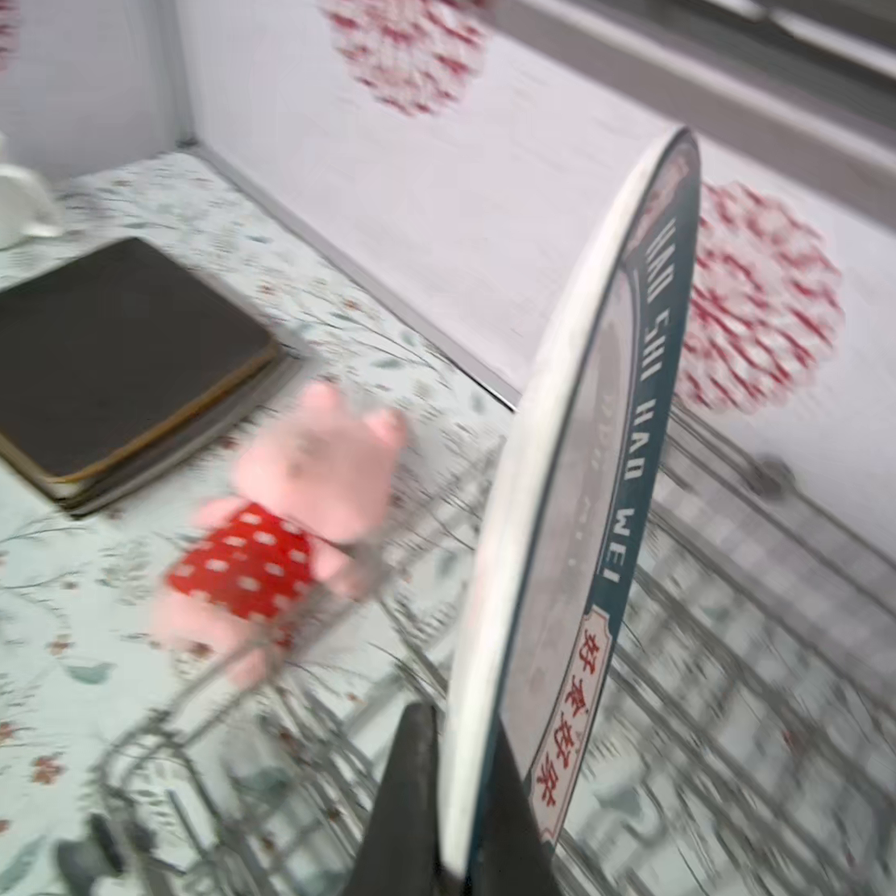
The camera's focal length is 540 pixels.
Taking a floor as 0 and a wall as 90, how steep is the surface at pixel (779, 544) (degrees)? 75
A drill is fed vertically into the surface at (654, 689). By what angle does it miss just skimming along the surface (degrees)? 87
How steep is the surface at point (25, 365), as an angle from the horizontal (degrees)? 2
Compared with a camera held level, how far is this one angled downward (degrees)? 51
